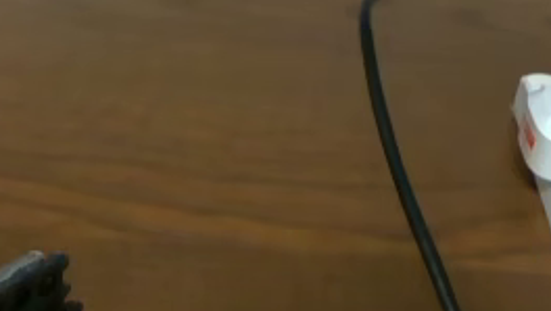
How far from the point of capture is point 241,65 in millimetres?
456

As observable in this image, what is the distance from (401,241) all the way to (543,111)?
10.3cm

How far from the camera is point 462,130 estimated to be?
399 mm

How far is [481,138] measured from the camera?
0.39 m

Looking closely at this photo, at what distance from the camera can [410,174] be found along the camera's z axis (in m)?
0.37

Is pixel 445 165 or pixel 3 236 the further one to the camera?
pixel 445 165

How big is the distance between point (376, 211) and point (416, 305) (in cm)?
6.0

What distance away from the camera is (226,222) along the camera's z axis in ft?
1.13

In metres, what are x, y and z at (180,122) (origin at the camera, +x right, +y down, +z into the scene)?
(-0.053, -0.020, 0.408)

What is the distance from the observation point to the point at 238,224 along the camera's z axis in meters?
0.34

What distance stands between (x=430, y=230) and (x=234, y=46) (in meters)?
0.21

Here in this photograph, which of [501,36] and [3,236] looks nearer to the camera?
[3,236]

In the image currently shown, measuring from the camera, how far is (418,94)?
0.43m

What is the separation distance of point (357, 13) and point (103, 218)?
0.866 ft

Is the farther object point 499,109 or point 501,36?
point 501,36

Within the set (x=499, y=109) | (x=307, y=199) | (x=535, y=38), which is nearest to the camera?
(x=307, y=199)

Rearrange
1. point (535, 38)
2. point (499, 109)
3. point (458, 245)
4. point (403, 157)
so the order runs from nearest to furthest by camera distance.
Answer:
point (458, 245) → point (403, 157) → point (499, 109) → point (535, 38)

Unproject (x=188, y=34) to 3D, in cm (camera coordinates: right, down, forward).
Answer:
(-5.9, -8.6, 48.8)

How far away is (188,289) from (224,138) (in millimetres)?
106

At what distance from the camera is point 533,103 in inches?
13.91

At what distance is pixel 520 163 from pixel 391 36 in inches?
6.18

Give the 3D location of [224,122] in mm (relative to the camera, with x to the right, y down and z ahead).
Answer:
(-28, -20, 408)

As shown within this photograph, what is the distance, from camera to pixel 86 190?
0.36m
